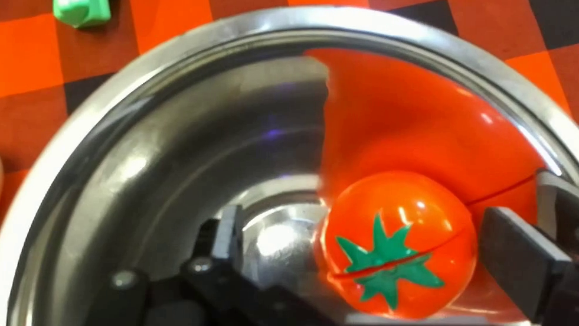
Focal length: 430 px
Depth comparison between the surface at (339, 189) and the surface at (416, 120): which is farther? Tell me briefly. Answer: The surface at (339, 189) is the more distant one.
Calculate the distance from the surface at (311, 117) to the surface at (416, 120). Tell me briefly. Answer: 4.0 cm or so.
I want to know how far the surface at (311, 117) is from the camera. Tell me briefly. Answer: I'd say 17.2 cm.
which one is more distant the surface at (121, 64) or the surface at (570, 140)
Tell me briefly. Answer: the surface at (121, 64)
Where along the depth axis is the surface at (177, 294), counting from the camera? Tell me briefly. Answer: About 11.0 cm from the camera.
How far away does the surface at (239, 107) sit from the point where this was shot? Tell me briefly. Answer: It's about 16.1 cm away.
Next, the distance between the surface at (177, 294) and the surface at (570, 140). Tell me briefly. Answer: It comes to 12.5 cm.
